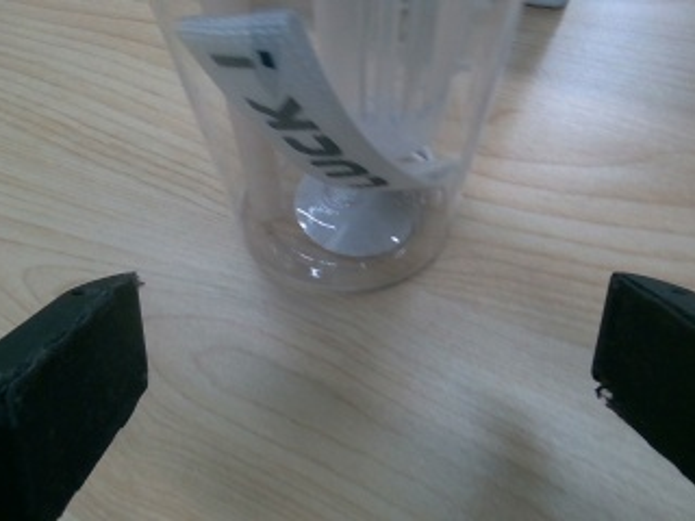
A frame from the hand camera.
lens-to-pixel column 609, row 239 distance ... 15 centimeters
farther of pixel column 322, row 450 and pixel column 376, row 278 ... pixel column 376, row 278
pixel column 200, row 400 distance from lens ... 13 centimeters
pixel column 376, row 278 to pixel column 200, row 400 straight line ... 6 centimeters
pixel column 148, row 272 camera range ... 15 centimeters
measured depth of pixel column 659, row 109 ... 18 centimeters
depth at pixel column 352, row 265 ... 14 centimeters
